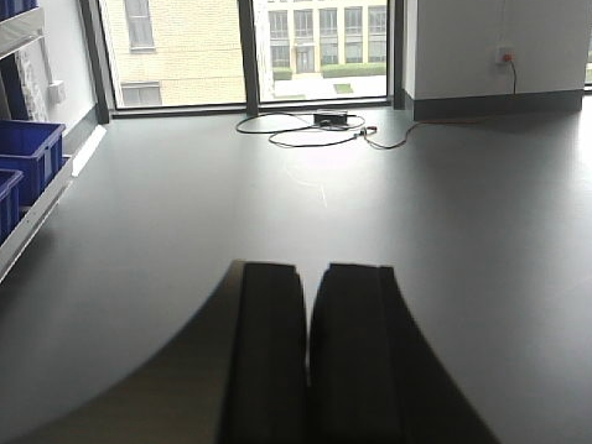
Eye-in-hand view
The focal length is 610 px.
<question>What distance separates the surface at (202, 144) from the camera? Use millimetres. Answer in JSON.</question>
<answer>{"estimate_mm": 2921}</answer>
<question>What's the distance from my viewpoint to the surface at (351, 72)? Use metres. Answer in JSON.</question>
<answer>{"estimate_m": 3.296}</answer>
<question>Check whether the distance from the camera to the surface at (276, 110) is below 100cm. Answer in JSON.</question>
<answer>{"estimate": false}</answer>
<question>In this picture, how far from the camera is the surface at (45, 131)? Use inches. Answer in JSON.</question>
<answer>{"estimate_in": 81.9}</answer>
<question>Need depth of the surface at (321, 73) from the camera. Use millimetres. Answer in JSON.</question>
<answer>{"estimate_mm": 3295}</answer>
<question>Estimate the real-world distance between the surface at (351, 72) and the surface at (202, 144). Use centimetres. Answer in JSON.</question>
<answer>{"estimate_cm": 94.8}</answer>
